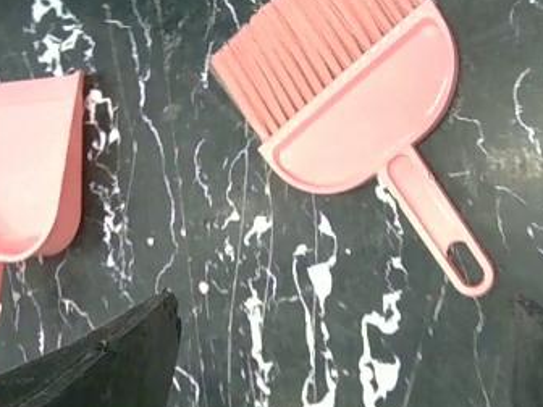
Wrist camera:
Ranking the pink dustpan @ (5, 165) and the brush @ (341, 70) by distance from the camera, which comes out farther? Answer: pink dustpan
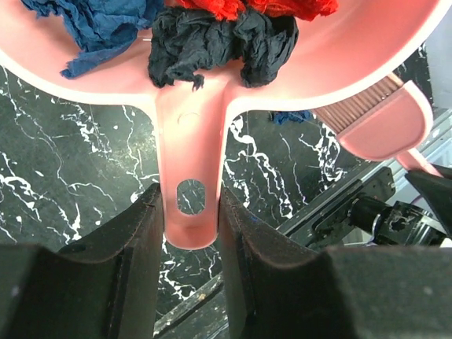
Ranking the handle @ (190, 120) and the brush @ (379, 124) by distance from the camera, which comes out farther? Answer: brush
